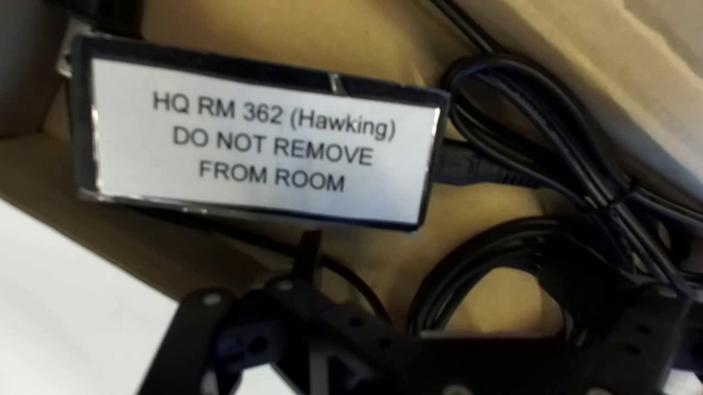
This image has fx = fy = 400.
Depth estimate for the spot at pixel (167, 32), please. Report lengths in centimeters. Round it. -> 15 centimetres
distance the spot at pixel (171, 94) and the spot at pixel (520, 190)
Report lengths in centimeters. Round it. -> 13 centimetres
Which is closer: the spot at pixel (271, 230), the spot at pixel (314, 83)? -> The spot at pixel (314, 83)
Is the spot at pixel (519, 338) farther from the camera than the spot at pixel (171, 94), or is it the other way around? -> The spot at pixel (171, 94)
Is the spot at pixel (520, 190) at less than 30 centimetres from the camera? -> Yes
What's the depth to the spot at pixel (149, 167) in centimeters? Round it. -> 12 centimetres
